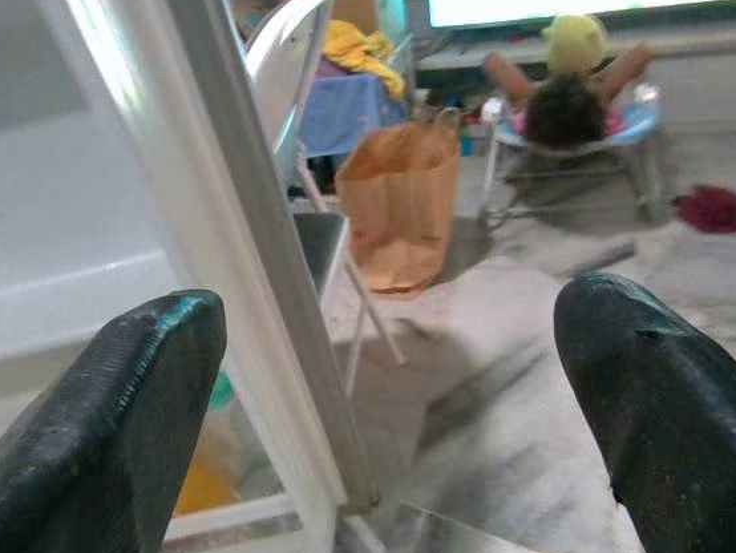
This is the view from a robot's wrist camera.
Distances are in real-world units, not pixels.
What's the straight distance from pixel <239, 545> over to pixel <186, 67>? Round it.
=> Straight line: 0.42 meters.
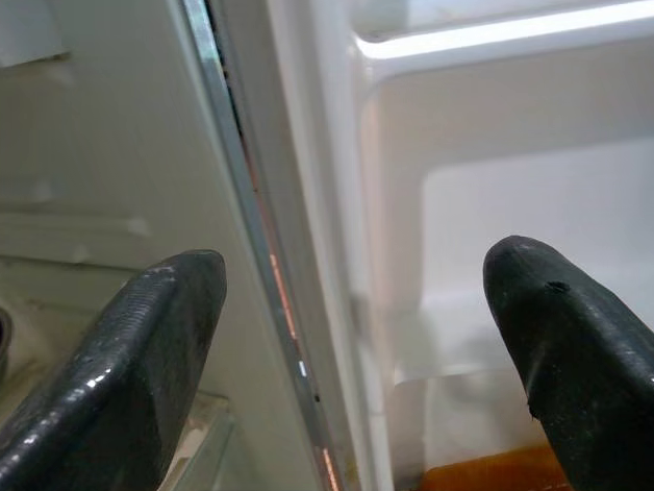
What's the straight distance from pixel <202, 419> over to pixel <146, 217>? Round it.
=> Straight line: 0.22 meters.
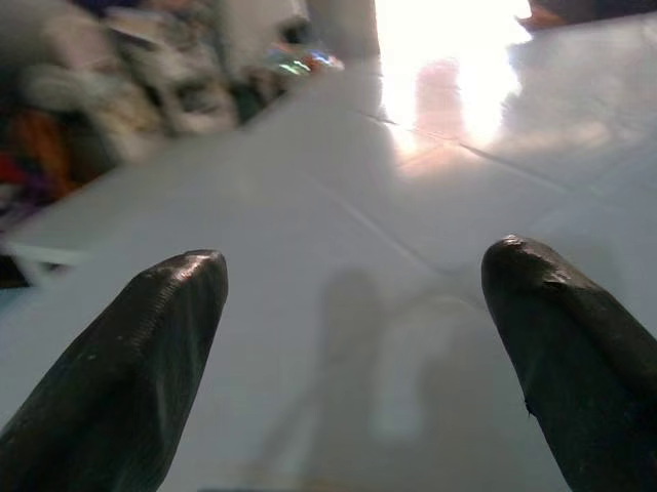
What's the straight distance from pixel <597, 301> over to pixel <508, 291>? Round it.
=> Straight line: 0.02 meters.
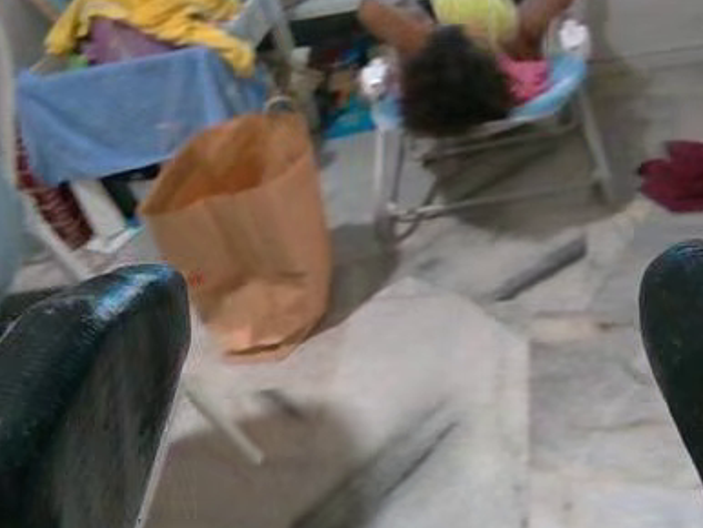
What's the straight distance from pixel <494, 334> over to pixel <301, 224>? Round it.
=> Straight line: 0.35 meters.
